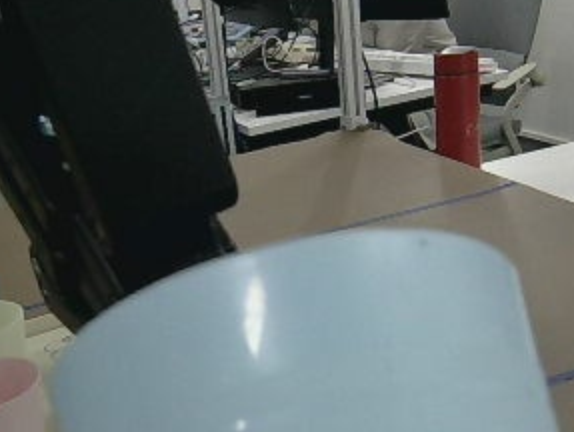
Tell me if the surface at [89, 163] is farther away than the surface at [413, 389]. yes
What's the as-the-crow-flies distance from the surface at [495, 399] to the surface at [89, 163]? approx. 0.105 meters
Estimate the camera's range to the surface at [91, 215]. approx. 0.215 meters
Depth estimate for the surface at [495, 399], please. approx. 0.153 meters
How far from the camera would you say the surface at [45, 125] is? approx. 0.222 meters
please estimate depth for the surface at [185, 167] approx. 0.214 meters
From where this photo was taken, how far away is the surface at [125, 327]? approx. 0.153 meters
